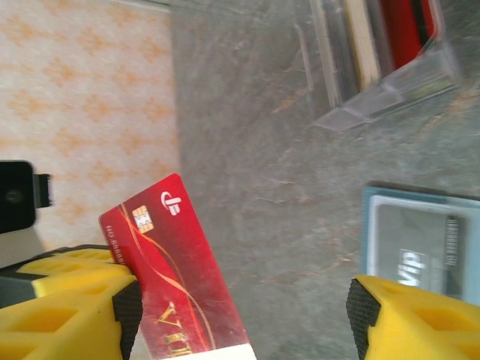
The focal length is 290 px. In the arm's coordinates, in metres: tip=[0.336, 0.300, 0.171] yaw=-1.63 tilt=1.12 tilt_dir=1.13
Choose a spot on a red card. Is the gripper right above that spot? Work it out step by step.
Red card: pixel (172, 277)
Spot straight below the gripper: (474, 228)
Gap right in the image ≈ -0.039 m
Gap up in the image ≈ -0.009 m
Image right, in the arm's axes = (cos(yaw), sin(yaw)) = (cos(-1.63), sin(-1.63)) = (-0.059, -0.998)
Image up, in the arm's axes = (-sin(yaw), cos(yaw)) = (0.998, -0.059)
Move = gap right × image right + gap up × image up = -0.039 × (-0.059, -0.998) + (-0.009) × (0.998, -0.059) = (-0.007, 0.039) m
Goal = tip + move = (0.336, 0.300) + (-0.007, 0.039) = (0.329, 0.339) m
Distance to move = √((-0.007)² + 0.039²) = 0.040 m
Lined up (within 0.02 m)? 0.040 ≥ 0.02, so no
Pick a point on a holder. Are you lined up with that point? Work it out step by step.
Holder: pixel (420, 240)
Spot straight below the gripper: (474, 228)
Gap right in the image ≈ -0.028 m
Gap up in the image ≈ -0.015 m
Image right, in the arm's axes = (cos(yaw), sin(yaw)) = (cos(-1.63), sin(-1.63)) = (-0.059, -0.998)
Image up, in the arm's axes = (-sin(yaw), cos(yaw)) = (0.998, -0.059)
Move = gap right × image right + gap up × image up = -0.028 × (-0.059, -0.998) + (-0.015) × (0.998, -0.059) = (-0.013, 0.029) m
Goal = tip + move = (0.336, 0.300) + (-0.013, 0.029) = (0.323, 0.329) m
Distance to move = √((-0.013)² + 0.029²) = 0.032 m
Lined up (within 0.02 m)? 0.032 ≥ 0.02, so no
